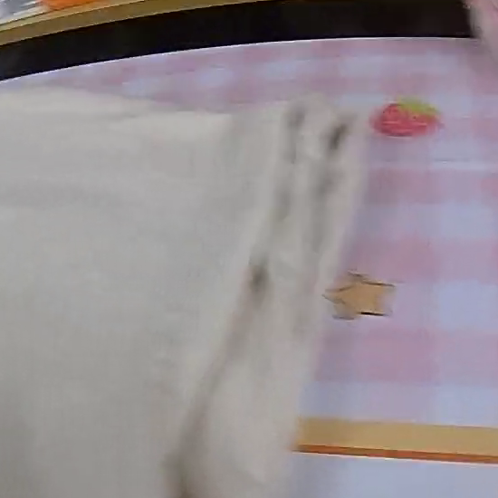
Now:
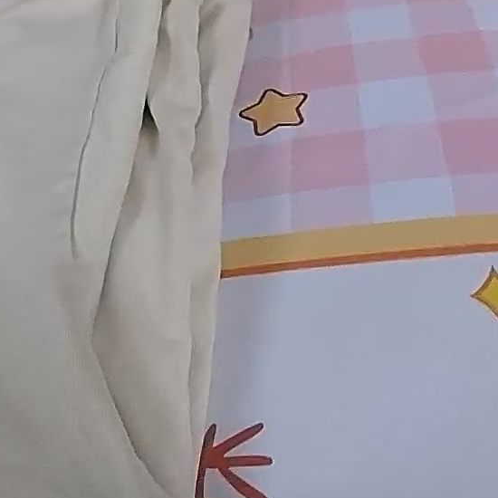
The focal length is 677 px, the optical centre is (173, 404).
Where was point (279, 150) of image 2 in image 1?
[358, 338]
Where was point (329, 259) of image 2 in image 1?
[389, 450]
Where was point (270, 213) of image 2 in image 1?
[343, 397]
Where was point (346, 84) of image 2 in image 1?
[425, 282]
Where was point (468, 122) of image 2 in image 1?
out of view
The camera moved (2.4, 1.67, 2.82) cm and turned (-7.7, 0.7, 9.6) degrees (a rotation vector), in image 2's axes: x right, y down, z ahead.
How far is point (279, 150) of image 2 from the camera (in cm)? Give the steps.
In image 1: (358, 338)
Lens distortion: too large to triangulate
Depth by eye ≈ 22.0 cm
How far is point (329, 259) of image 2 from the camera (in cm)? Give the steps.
In image 1: (389, 450)
Lens distortion: too large to triangulate
Depth by eye ≈ 19.5 cm
